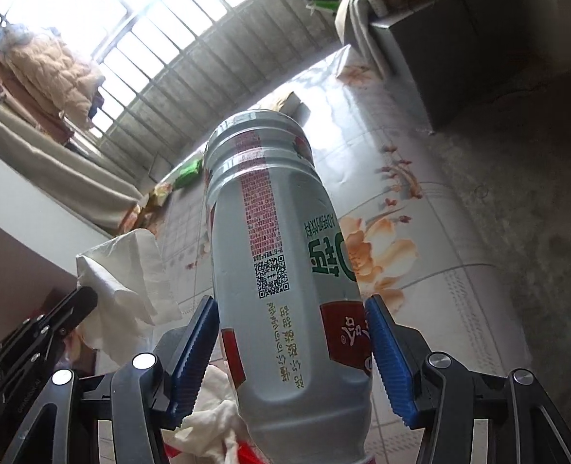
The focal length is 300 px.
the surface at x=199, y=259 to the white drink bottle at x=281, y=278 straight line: 0.298 meters
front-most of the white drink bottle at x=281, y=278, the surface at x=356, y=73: the white drink bottle at x=281, y=278
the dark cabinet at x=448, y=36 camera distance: 0.603 meters
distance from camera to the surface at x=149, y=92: 1.707 meters
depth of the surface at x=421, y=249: 0.195 meters
